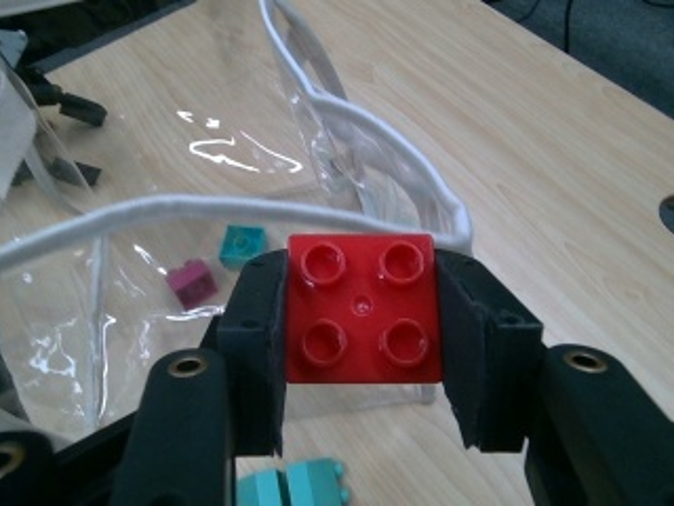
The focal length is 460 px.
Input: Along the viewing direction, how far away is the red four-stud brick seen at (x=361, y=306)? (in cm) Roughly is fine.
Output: 10 cm.
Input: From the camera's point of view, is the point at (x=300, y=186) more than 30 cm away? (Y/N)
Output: Y.
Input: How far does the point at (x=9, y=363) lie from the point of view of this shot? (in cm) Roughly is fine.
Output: 34 cm.
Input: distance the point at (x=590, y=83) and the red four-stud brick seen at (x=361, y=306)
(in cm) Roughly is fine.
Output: 48 cm.
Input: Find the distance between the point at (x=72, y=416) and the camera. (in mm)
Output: 324 mm.
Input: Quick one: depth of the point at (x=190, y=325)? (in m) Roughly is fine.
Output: 0.35 m.
